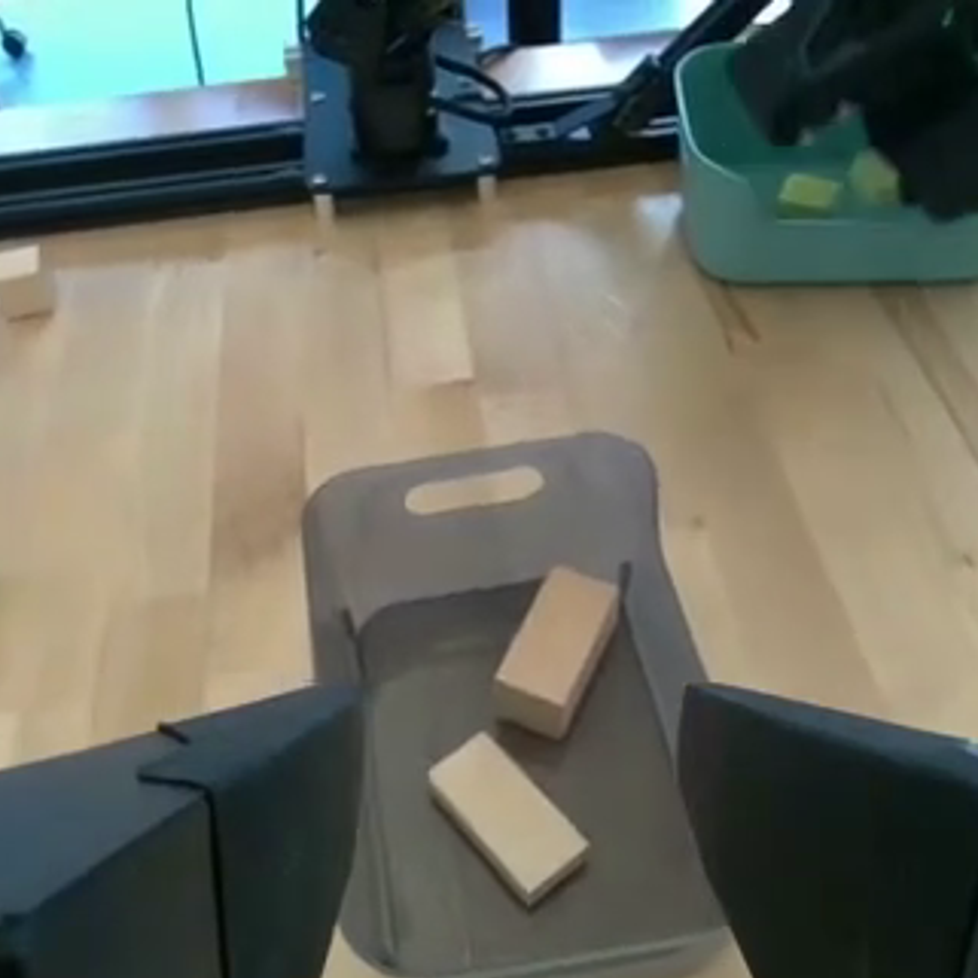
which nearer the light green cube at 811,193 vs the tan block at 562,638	the tan block
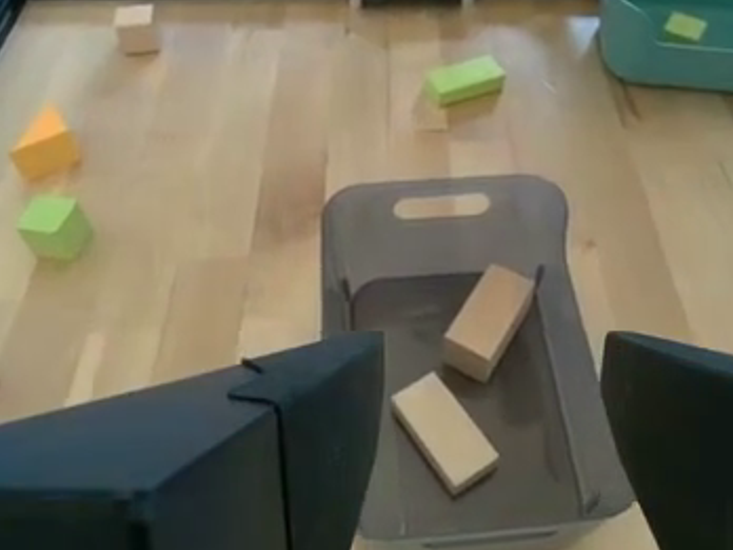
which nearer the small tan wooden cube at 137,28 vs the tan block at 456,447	the tan block
